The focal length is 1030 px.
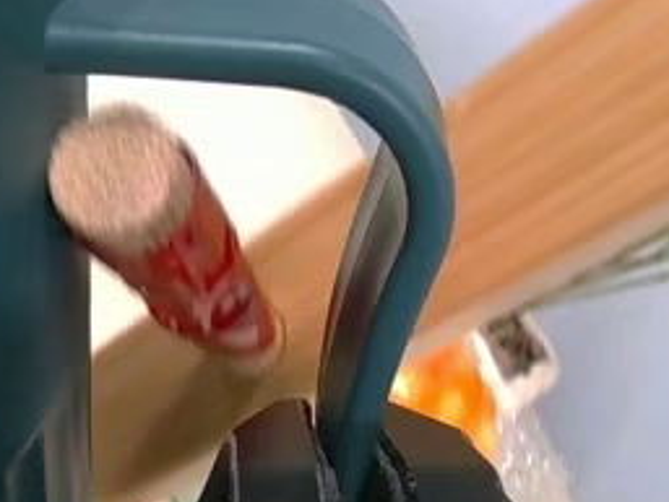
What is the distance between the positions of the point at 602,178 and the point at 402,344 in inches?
1.97

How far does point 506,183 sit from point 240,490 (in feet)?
0.20

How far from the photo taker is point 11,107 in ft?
0.23

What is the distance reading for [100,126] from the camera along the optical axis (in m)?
0.08

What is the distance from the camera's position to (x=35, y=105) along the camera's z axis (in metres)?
0.07

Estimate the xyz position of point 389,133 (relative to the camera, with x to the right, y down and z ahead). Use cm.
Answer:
(0.4, -0.8, 7.5)

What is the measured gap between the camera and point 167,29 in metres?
0.07

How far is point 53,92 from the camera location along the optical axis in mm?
74

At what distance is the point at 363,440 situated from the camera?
8.1 centimetres

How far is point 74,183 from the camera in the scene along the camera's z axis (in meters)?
0.08

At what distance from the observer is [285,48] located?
2.90 inches

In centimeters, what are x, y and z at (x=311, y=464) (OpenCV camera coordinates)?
(-0.2, 1.6, 7.8)

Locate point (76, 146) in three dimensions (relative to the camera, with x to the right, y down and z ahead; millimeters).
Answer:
(-21, -8, 82)

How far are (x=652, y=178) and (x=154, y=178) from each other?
2.39 inches

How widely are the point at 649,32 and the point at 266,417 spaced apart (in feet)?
0.20

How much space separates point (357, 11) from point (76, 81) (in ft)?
0.07

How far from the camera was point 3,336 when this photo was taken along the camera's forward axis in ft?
0.24
